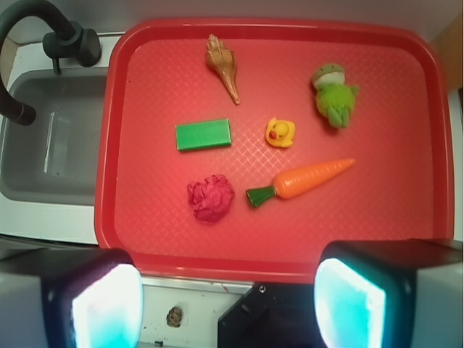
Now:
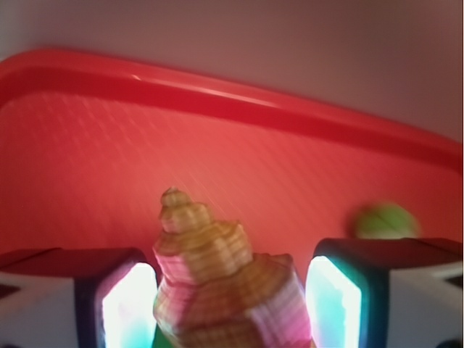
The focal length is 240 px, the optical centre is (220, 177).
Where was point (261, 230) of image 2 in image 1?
[261, 90]
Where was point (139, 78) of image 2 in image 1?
[190, 25]
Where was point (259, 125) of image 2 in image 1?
[257, 38]
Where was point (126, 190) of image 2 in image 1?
[194, 77]
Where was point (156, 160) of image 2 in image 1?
[206, 63]
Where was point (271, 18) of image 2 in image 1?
out of view
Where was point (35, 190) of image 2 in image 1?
[155, 82]
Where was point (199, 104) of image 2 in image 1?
[223, 32]
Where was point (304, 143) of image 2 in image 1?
[283, 44]
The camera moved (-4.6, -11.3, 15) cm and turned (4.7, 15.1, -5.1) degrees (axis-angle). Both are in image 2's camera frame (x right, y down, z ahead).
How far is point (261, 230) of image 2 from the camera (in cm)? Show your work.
Match in image 1: (261, 90)
Lens distortion: small
Without the rotation = (261, 90) rotated by (-4.7, -15.1, 5.1) degrees = (204, 114)
Shift in y = 114 - 230 = -116 px
Pixels from centre = 114 - 177 = -63 px
Depth = (focal length * move down - pixels from centre * move ahead) / shift = (240 * (-11.3) - (-63) * 15) / (-116) = (-2712 - (-945)) / (-116) = -1767 / (-116) = 15.2 cm
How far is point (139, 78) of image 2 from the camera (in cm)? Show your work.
Match in image 1: (190, 25)
Lens distortion: too large to triangulate
Depth by eye ≈ 13.4 cm
